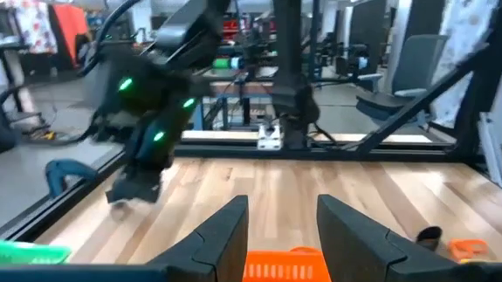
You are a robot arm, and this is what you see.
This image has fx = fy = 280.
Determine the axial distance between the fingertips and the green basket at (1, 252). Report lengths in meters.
0.132 meters in the pointing direction.

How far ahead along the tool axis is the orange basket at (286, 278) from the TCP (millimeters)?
That'd be 122 millimeters.

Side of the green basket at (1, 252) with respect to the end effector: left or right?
left

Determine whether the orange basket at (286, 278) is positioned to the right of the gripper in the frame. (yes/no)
Yes.

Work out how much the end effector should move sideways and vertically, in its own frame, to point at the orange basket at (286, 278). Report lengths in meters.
Move the gripper 0.015 meters to the right and 0.146 meters down.

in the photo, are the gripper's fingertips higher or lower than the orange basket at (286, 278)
In the photo, the gripper's fingertips appear higher than the orange basket at (286, 278).

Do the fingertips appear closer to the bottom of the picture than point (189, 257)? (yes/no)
No.

